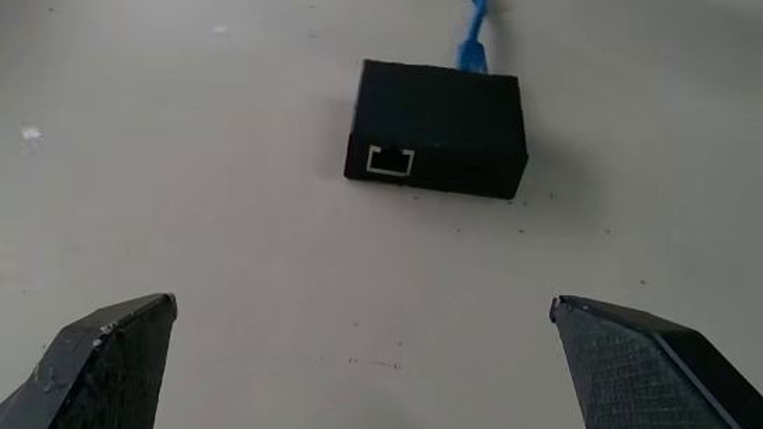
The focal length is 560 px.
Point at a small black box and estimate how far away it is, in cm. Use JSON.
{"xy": [433, 127], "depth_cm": 18.3}
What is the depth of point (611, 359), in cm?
8.3
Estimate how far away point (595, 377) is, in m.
0.088
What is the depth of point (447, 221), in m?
0.179
